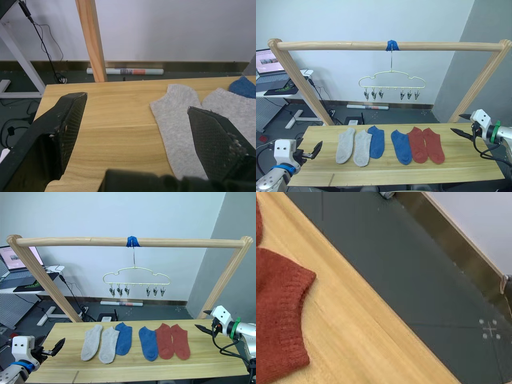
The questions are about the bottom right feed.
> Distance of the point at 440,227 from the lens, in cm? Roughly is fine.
roughly 118 centimetres
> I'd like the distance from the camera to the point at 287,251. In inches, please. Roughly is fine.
roughly 11 inches
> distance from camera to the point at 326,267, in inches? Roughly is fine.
roughly 12 inches
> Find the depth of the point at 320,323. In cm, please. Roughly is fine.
roughly 27 centimetres
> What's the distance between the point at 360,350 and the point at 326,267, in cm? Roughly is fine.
roughly 7 centimetres
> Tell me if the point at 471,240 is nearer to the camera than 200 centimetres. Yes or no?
yes
